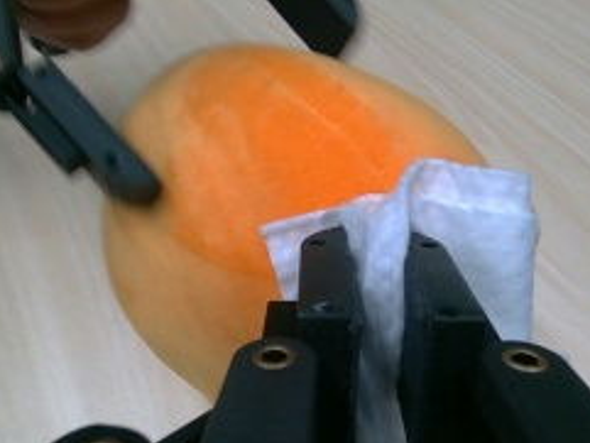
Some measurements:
**Compare the surface at (468, 28) with the folded white wipe seen at (463, 226): which one is closer to the camera? Reply in plain English.**
The folded white wipe seen at (463, 226), by the look of it.

**Is the surface at (211, 238) nearer the camera than the surface at (478, 319), or is it the reverse? Reply in plain English.**
The surface at (478, 319), by the look of it.

**Is the gap between the camera and the surface at (113, 302) smaller than 0.4 m? Reply YES or NO.**
YES

**Which is at less depth: the surface at (143, 356) or the surface at (461, 324)? Reply in plain English.**
The surface at (461, 324) is closest.

**Distance of the surface at (419, 417) from the lens? Reply in plain English.**
Approximately 0.074 m.

**Quick check: how far is the folded white wipe seen at (463, 226) from the surface at (478, 319)? Reply in plain English.**
Approximately 0.037 m.

